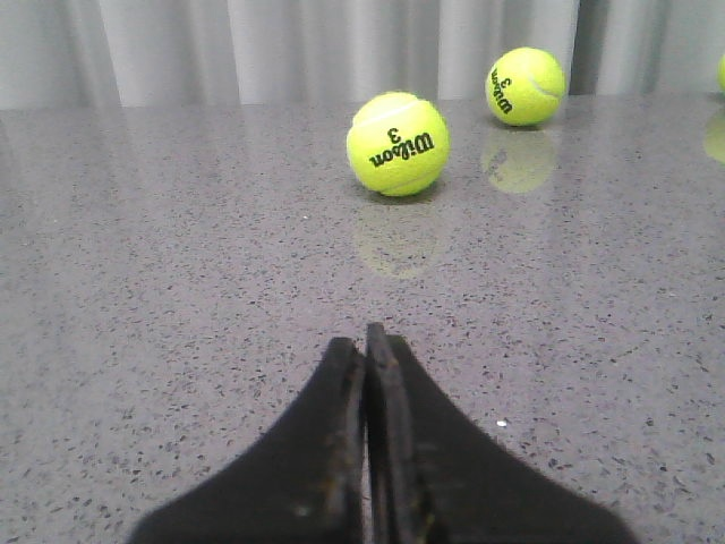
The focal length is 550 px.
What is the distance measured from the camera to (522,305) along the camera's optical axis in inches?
10.08

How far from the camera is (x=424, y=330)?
243mm

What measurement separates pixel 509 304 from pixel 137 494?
169mm

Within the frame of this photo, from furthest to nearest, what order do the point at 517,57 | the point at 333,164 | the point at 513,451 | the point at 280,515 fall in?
1. the point at 517,57
2. the point at 333,164
3. the point at 513,451
4. the point at 280,515

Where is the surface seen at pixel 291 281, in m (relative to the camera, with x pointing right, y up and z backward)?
(-0.037, -0.018, -0.284)

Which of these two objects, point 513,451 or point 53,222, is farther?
point 53,222

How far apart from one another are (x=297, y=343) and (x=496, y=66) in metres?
0.358

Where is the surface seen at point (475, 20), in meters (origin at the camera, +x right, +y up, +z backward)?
(0.118, 0.238, -0.589)

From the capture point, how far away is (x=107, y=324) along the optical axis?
0.847 ft

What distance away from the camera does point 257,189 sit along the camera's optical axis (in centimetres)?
40.3

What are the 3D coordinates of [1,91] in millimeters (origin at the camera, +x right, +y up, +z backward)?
(-426, 183, -659)

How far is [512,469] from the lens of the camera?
7.1cm

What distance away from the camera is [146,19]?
610 millimetres

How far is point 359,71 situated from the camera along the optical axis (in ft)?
2.034

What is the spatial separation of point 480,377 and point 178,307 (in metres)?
0.146

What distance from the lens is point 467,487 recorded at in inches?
2.61

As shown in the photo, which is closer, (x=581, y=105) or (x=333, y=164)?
(x=333, y=164)

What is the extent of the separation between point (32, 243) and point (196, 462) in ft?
0.740

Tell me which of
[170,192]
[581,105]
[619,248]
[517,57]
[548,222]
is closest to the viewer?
[619,248]

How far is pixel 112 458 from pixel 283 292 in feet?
0.359

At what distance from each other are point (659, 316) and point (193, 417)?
19.8 cm

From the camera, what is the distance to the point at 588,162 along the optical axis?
42.0cm

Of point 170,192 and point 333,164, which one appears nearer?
point 170,192
